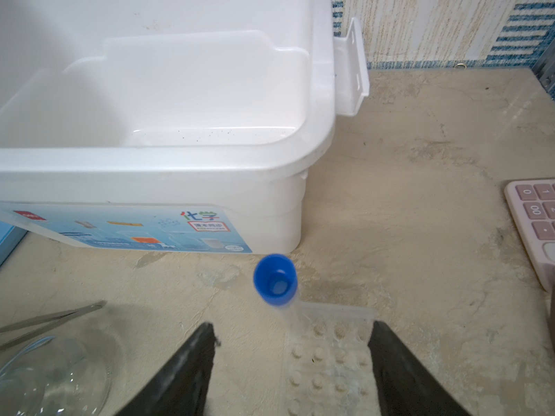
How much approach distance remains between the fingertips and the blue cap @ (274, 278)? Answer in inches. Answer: 0.2 inches more.
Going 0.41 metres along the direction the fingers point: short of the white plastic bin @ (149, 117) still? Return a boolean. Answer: false
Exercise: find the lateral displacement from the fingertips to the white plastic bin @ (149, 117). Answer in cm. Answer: Something like 20.8 centimetres to the left.
